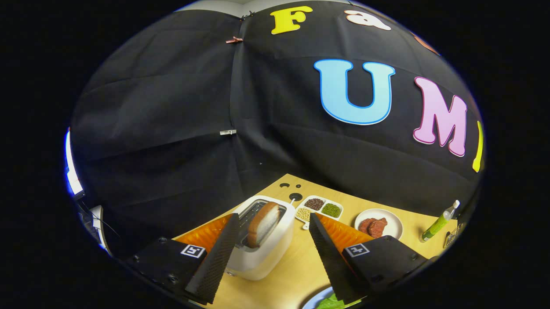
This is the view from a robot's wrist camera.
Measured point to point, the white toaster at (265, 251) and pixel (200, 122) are 0.650 m apart.
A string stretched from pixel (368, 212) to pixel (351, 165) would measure 0.237 m.
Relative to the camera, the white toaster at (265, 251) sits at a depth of 0.179 m.
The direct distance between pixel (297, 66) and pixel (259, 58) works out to 0.257 m.
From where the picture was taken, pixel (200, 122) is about 0.606 m away.
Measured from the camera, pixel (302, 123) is 0.634 m away.
